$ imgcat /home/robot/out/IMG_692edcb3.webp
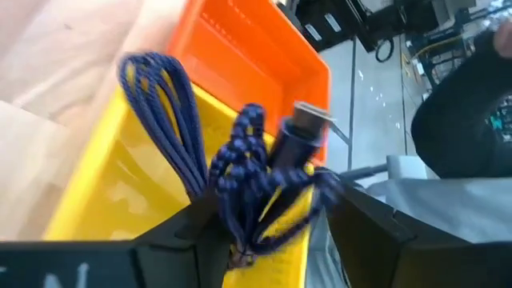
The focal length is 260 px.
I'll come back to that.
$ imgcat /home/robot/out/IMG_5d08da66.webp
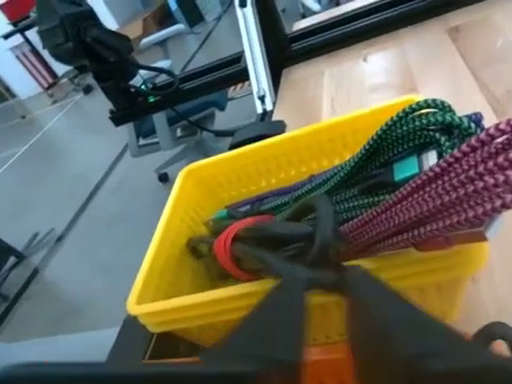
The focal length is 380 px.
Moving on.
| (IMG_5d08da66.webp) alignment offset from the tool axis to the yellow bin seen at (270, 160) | left by 0.023 metres, then up by 0.006 metres |
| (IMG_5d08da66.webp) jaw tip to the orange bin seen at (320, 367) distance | 0.032 metres |
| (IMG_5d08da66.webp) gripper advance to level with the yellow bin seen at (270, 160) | 0.128 metres |
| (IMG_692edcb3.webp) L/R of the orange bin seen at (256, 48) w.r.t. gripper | left |
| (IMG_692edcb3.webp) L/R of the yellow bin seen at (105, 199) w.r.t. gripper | left |
